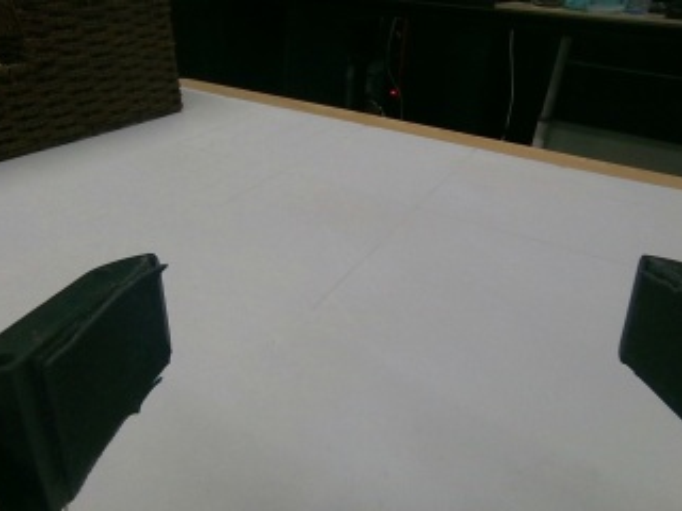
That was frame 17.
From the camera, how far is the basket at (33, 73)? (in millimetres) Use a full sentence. From the viewpoint of this photo, the basket at (33, 73) is 387 mm away.
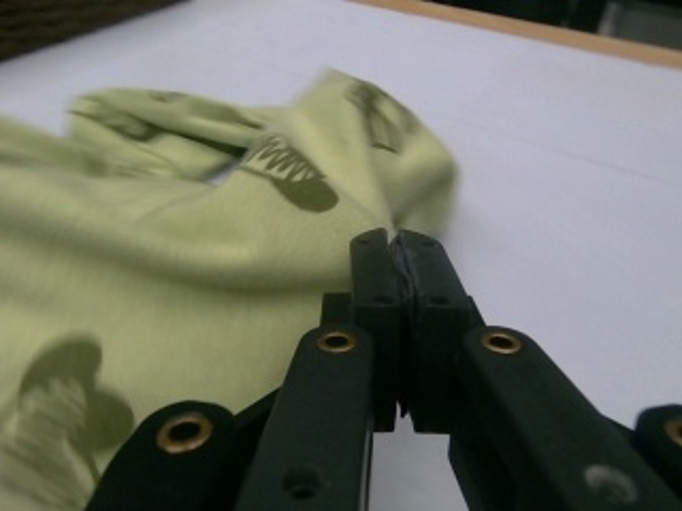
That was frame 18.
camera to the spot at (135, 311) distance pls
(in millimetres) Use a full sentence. The spot at (135, 311) appears at a camera distance of 120 mm.
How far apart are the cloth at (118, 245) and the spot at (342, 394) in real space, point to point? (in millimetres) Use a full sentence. The real-world distance between the cloth at (118, 245) and the spot at (342, 394) is approximately 91 mm.
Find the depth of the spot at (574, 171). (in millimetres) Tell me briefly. The depth of the spot at (574, 171) is 237 mm.
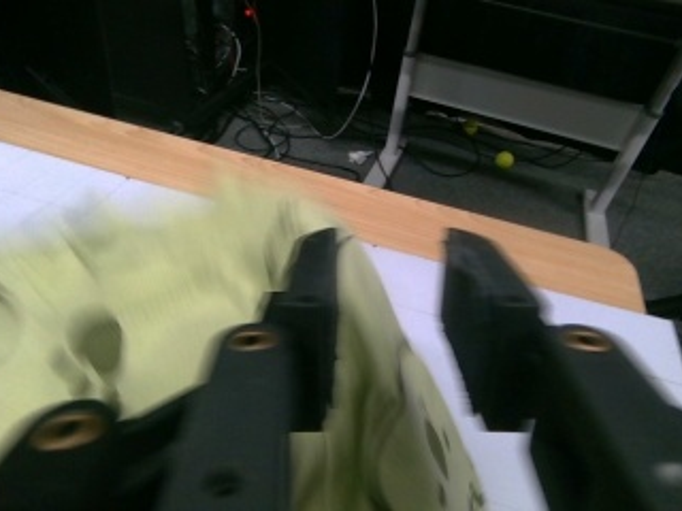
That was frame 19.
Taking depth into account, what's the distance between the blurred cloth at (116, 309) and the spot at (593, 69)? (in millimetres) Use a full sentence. A string stretched from the blurred cloth at (116, 309) to the spot at (593, 69) would measure 1500 mm.
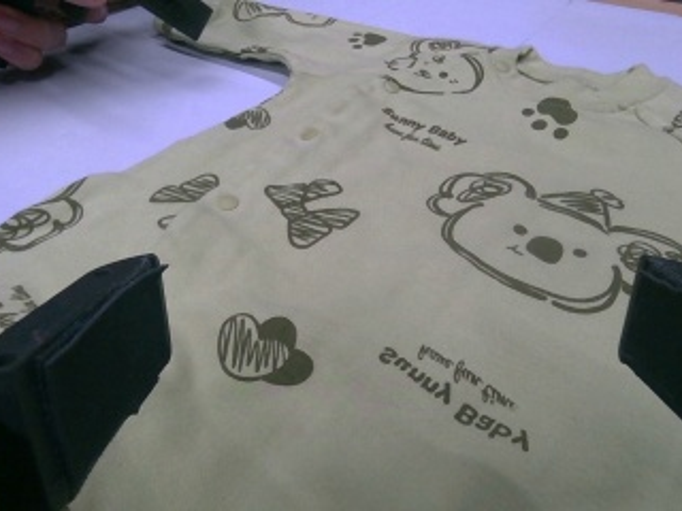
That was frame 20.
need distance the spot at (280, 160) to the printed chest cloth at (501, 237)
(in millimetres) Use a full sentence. The distance of the spot at (280, 160) from the printed chest cloth at (501, 237) is about 108 mm.
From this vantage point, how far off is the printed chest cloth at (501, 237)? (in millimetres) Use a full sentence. From the viewpoint of this photo, the printed chest cloth at (501, 237) is 178 mm away.
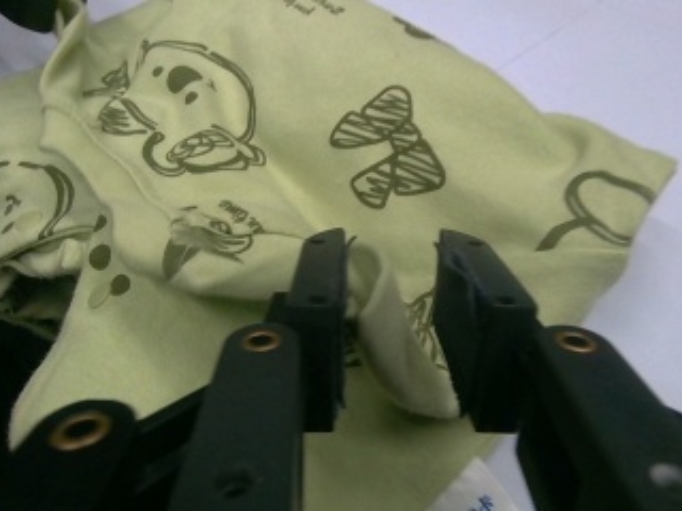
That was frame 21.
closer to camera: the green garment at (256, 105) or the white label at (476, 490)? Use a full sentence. In this photo, of the green garment at (256, 105) and the white label at (476, 490), the one closer to the camera is the white label.
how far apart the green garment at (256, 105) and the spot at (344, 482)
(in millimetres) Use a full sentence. The direct distance between the green garment at (256, 105) and the spot at (344, 482) works out to 143 mm.
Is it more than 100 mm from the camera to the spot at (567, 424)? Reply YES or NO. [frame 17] YES
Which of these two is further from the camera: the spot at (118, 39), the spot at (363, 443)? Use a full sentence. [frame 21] Depth comparison of the spot at (118, 39) and the spot at (363, 443): the farther is the spot at (118, 39).
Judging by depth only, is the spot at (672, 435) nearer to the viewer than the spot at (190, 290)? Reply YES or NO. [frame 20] YES
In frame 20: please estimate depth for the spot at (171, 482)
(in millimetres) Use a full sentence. The z-distance from the camera to the spot at (171, 482) is 121 mm.
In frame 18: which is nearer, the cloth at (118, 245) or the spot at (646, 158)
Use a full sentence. Measured from the camera, the closer of the cloth at (118, 245) and the spot at (646, 158) is the cloth at (118, 245).
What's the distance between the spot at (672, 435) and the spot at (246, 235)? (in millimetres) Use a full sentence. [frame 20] In the real scene, the spot at (672, 435) and the spot at (246, 235) are separated by 153 mm, point to point.
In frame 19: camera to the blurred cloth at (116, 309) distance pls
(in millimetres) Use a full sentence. The camera is separated from the blurred cloth at (116, 309) by 232 mm.
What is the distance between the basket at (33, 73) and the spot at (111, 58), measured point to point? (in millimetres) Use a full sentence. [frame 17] The segment joining the basket at (33, 73) and the spot at (111, 58) has a length of 71 mm.
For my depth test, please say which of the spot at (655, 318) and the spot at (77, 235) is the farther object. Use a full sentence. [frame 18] Seen from the camera, of the spot at (655, 318) and the spot at (77, 235) the further one is the spot at (655, 318).
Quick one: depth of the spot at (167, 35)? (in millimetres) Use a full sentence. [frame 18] The spot at (167, 35) has a depth from the camera of 382 mm.
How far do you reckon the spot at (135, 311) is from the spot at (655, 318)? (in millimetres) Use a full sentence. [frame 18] The 3D distance between the spot at (135, 311) and the spot at (655, 318) comes to 179 mm.
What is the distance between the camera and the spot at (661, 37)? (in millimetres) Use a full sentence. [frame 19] The spot at (661, 37) has a depth from the camera of 1224 mm.
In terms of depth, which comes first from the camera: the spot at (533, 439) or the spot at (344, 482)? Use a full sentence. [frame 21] Looking at the spot at (533, 439) and the spot at (344, 482), what sits nearer the lens is the spot at (533, 439).
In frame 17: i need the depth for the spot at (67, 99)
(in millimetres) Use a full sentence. The camera sees the spot at (67, 99) at a depth of 414 mm.
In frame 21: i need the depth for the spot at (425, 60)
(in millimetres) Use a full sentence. The distance between the lens and the spot at (425, 60) is 180 mm.
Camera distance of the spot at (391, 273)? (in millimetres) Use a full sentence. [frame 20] From where the picture was taken, the spot at (391, 273) is about 169 mm away.
